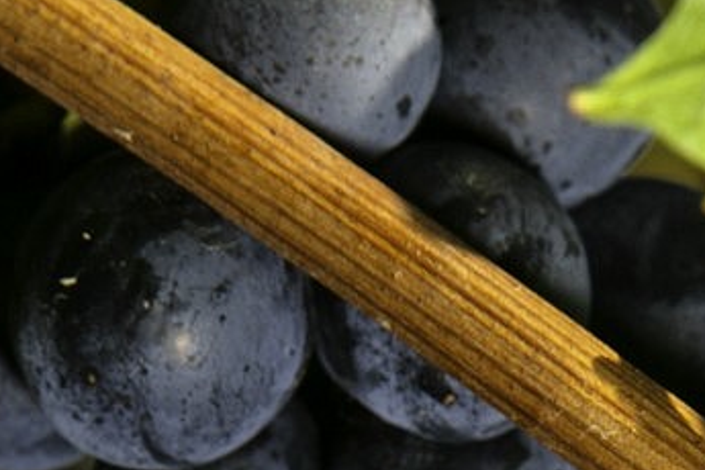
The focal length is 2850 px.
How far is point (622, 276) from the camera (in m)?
0.159
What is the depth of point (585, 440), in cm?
13.5
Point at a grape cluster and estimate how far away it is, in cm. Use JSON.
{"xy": [199, 303], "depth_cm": 14.4}
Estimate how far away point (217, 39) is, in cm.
14.5
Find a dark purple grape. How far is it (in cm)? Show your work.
Position in the image: (154, 321)
Opposite edges: (56, 191), (244, 440)
Span in the image = sqrt((244 - 56)^2 + (440 - 191)^2) = 312 px
Actual span ≈ 1.6 cm
Depth = focal length * actual span / span in the image = 2850 * 1.6 / 312 = 14.6 cm
